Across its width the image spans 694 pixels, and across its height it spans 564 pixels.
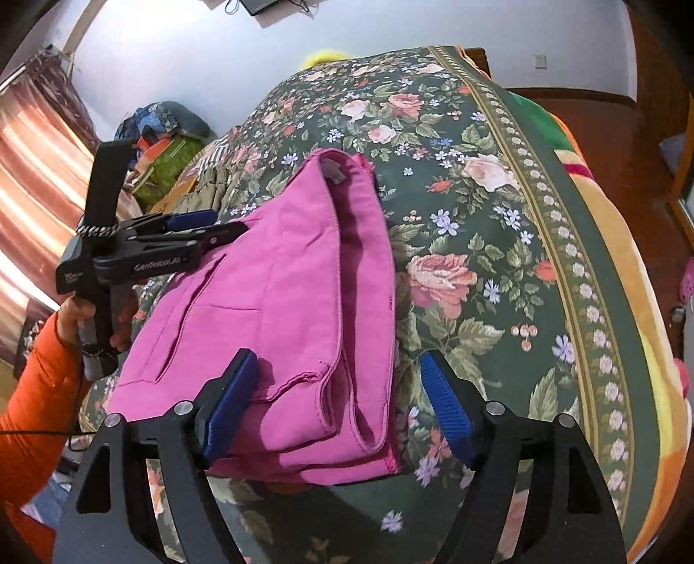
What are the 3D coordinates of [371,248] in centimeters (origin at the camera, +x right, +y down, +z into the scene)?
(1.9, -2.3, 15.4)

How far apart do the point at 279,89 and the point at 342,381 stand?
78.6 centimetres

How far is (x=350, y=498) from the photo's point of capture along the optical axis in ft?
0.30

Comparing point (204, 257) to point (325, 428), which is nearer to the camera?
point (325, 428)

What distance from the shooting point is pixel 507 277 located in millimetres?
156

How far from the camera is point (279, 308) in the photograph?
13.4cm

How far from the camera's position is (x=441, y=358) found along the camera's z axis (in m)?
0.10

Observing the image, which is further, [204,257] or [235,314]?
[204,257]

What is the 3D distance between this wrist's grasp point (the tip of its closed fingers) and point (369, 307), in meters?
0.03

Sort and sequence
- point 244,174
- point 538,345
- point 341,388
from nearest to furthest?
point 341,388, point 538,345, point 244,174

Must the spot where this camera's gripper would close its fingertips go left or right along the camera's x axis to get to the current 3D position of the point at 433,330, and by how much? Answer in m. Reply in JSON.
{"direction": "right", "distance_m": 0.050}

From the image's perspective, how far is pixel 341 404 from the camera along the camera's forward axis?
0.327ft

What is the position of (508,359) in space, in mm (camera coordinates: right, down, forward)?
(96, 41, 127)

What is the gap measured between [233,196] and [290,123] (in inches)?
5.83

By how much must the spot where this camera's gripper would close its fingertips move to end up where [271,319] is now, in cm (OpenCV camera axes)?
(-3.5, -2.1, 0.3)

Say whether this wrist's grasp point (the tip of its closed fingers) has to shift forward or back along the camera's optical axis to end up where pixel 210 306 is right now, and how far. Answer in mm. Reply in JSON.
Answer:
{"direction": "forward", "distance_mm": 25}

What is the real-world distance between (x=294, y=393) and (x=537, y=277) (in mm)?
172

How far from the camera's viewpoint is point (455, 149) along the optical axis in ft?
0.79

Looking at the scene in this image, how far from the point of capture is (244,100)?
1.29 m

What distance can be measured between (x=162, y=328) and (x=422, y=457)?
0.558 ft

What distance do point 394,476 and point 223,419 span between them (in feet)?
0.26

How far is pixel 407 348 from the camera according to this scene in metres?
0.13

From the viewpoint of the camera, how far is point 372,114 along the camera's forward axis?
29.9cm

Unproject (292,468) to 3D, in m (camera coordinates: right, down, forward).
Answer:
(-0.020, 0.079, 0.097)

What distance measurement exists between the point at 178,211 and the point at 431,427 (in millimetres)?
540

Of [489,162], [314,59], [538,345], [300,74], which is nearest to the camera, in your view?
[538,345]

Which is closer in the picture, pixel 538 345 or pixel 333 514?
pixel 333 514
